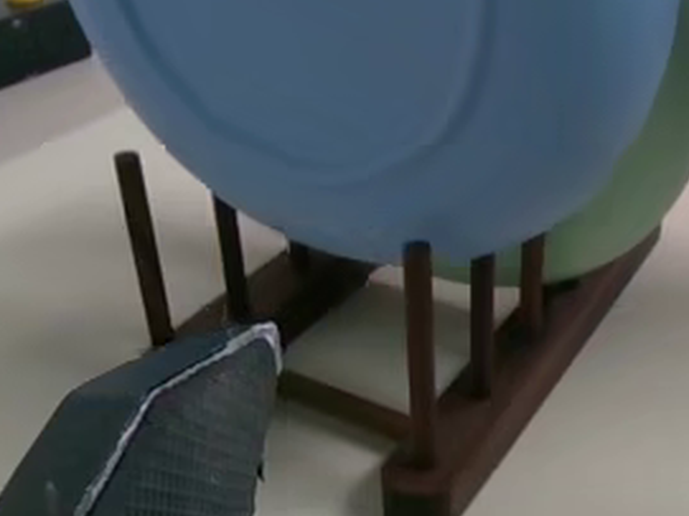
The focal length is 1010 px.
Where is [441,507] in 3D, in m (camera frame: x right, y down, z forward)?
(0.027, 0.070, 0.280)

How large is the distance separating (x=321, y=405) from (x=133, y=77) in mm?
115

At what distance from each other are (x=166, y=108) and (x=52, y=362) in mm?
111

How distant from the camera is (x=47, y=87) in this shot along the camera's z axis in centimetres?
60.1

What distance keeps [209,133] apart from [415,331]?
0.273 ft

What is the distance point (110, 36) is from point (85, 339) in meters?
0.122

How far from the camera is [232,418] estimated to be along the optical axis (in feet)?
0.304

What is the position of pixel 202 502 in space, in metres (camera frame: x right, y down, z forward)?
(-0.011, 0.020, 0.084)

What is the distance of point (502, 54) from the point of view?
0.237 m

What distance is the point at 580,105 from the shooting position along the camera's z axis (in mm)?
241

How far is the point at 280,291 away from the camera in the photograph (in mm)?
376

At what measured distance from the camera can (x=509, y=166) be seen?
25.8 cm

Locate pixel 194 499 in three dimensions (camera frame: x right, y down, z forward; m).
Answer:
(-0.012, 0.019, 0.083)

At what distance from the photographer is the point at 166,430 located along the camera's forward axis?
0.080 meters

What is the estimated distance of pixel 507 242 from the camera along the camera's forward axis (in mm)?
290

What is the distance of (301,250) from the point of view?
39.2cm

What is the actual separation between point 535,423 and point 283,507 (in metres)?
0.085
